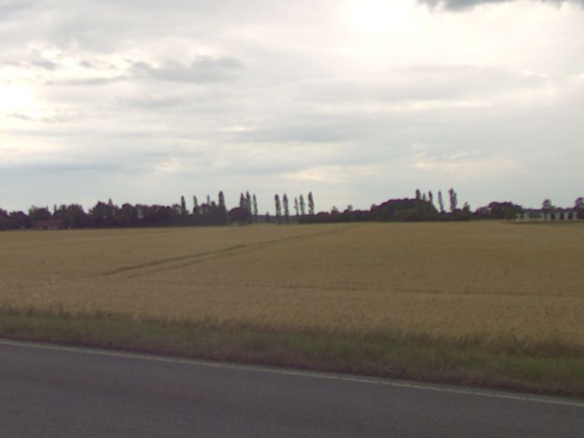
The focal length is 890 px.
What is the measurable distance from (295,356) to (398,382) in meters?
1.56

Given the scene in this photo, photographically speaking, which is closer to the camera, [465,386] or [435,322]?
[465,386]

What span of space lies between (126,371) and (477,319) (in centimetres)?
708

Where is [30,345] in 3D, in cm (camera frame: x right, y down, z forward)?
(-382, 181, 1269)

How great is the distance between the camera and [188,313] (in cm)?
1703

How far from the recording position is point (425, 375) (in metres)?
9.99

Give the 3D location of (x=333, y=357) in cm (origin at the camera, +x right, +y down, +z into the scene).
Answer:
(45, 158, 1081)

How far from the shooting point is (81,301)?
19.6 meters

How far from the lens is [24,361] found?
10643 millimetres

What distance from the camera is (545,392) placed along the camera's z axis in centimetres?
934

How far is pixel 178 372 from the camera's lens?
33.3 feet

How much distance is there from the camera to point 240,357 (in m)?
11.1

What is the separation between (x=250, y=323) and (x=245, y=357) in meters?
4.50

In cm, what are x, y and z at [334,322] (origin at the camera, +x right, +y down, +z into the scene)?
(63, 166, 1523)

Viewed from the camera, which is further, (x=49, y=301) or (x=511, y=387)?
(x=49, y=301)

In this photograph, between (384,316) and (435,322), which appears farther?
(384,316)

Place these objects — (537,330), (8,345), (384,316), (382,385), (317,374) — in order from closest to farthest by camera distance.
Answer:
(382,385), (317,374), (8,345), (537,330), (384,316)

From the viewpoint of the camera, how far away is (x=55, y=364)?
10.5 meters

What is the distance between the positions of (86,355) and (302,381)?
3194 mm

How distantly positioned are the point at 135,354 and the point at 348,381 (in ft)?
10.8

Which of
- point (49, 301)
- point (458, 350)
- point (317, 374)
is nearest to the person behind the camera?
point (317, 374)

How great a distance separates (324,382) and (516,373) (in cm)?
191

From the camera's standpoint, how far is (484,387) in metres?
9.50
